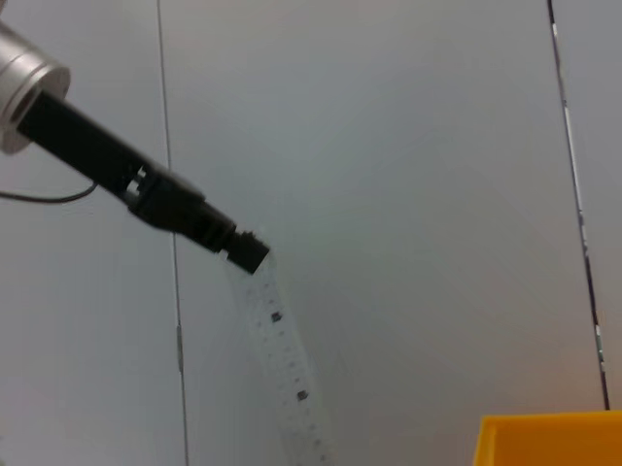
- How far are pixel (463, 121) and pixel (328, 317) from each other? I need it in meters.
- About 0.211m apart.
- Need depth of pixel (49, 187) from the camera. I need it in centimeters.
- It's roughly 74.3cm from the lens.
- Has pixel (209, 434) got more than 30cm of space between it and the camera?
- Yes.
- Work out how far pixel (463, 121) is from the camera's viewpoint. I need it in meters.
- Approximately 0.494m.
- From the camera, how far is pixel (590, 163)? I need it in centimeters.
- It's about 44.7cm away.
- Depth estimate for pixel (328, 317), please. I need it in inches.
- It's about 21.5in away.
